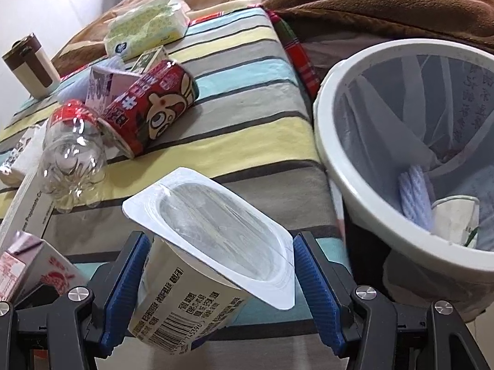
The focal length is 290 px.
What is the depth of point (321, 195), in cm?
16.0
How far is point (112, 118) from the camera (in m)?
0.21
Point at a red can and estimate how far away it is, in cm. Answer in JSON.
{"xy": [138, 115], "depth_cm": 21.6}
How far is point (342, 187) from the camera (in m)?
0.15
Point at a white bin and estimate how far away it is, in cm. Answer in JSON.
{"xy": [449, 109], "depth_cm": 23.5}
